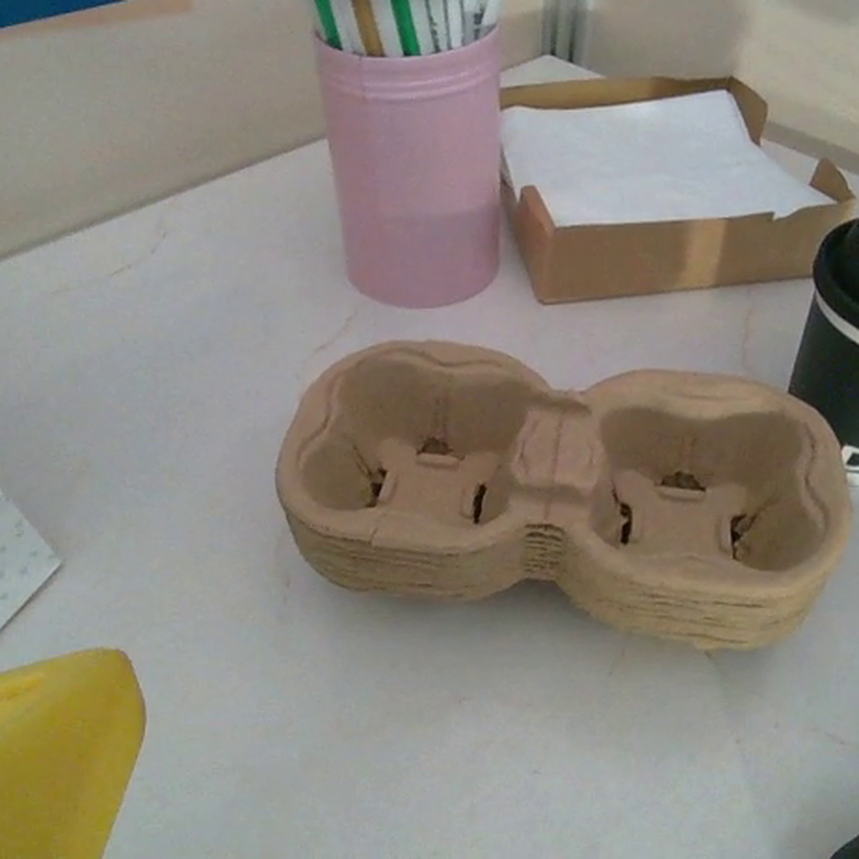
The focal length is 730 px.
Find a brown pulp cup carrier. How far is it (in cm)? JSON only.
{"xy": [679, 501], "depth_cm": 31.8}
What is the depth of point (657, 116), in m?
0.590
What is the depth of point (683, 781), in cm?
27.5
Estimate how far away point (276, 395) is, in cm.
41.7
